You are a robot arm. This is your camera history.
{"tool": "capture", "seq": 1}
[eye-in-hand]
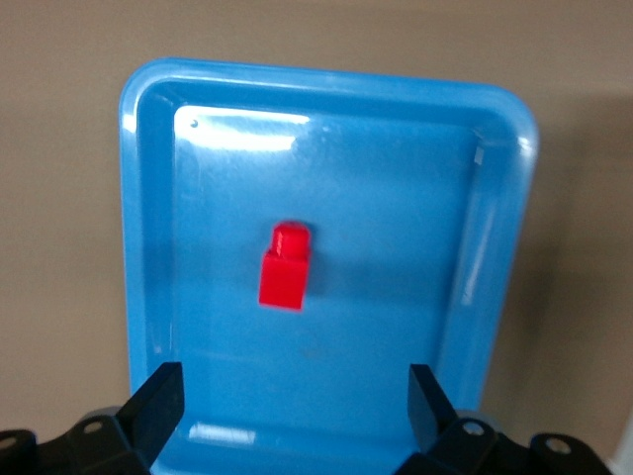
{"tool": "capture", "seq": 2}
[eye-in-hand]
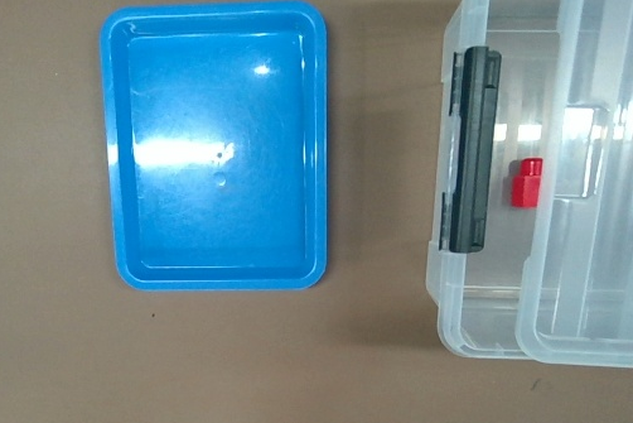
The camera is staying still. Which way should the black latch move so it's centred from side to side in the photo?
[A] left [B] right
[A]

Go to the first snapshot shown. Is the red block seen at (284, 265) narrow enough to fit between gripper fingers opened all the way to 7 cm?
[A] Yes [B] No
[A]

